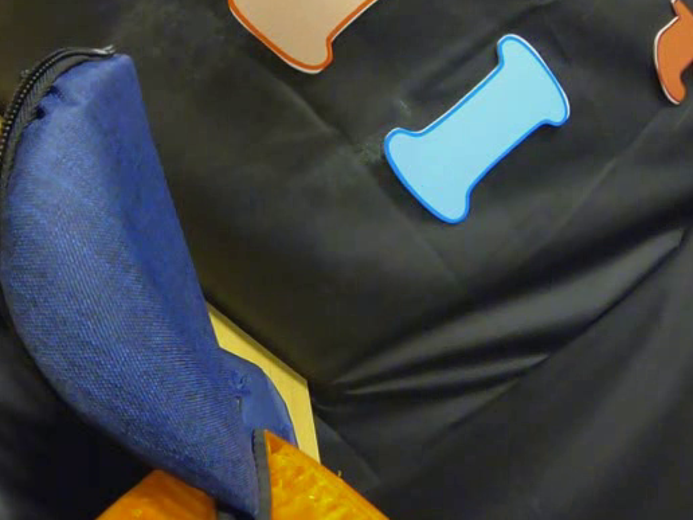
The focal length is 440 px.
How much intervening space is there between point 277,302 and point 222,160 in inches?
9.93

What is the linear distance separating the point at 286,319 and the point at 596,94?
65.6 centimetres

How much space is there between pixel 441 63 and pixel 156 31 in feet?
1.18

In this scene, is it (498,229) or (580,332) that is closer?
(498,229)

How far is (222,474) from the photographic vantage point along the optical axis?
91mm

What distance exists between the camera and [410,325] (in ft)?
2.27

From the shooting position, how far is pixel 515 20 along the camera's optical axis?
48.7cm

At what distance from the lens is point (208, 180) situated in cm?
51.5

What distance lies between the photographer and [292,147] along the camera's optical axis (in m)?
0.51

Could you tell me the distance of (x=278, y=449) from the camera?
12.2 cm

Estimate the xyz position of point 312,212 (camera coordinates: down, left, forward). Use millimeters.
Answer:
(-70, 44, 564)

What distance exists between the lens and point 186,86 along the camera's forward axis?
45.0cm

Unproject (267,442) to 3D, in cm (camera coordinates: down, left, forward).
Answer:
(6.6, 2.2, 12.5)

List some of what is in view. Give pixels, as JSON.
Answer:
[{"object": "schoolbag", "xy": [104, 294]}]

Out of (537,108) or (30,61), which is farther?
(537,108)

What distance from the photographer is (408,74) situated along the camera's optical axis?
1.630 ft

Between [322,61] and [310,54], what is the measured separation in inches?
0.68

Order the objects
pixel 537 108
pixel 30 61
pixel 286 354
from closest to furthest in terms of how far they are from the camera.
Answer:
pixel 30 61
pixel 537 108
pixel 286 354
